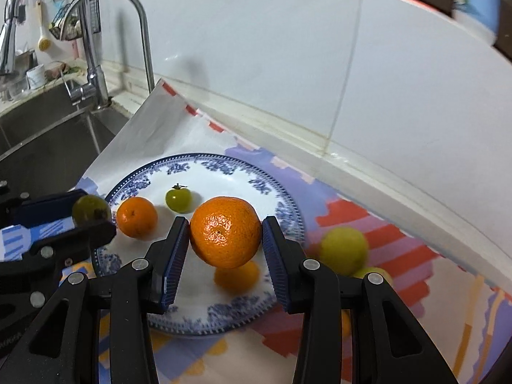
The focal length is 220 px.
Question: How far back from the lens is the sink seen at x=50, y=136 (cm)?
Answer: 39.9

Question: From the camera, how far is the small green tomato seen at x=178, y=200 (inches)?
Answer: 9.0

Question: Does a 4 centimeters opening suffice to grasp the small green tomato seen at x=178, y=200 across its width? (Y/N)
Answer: Y

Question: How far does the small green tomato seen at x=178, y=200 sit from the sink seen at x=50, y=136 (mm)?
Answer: 406

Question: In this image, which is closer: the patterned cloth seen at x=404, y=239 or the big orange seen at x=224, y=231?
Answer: big orange

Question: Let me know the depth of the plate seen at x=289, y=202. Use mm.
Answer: 239

